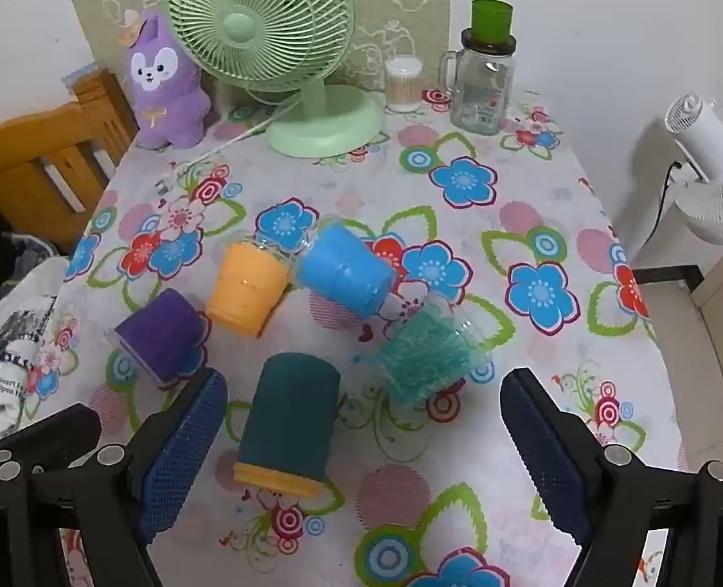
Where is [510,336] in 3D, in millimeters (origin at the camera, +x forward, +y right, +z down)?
(350, 139, 41)

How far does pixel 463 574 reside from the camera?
245 mm

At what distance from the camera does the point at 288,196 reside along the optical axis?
468mm

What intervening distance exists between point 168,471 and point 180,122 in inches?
22.58

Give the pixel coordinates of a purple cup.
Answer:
(163, 334)

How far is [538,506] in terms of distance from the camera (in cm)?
26.7

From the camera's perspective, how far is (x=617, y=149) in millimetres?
676

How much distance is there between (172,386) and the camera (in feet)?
1.14

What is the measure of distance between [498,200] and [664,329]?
111.8cm

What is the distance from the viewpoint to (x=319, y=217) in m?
0.45

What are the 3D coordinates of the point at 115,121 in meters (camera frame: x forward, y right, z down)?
(0.547, -0.434, -0.294)

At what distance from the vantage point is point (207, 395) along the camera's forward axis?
0.11 metres

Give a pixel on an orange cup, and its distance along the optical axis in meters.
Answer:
(245, 289), 0.336 meters

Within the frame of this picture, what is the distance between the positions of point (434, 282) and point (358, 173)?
183mm

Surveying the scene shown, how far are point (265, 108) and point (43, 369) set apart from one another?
1.687ft

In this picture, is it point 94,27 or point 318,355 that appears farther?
point 94,27

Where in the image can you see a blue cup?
(344, 268)

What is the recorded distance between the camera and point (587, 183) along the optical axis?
1.468ft

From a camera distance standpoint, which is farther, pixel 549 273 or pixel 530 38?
pixel 530 38

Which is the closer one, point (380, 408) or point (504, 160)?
point (380, 408)
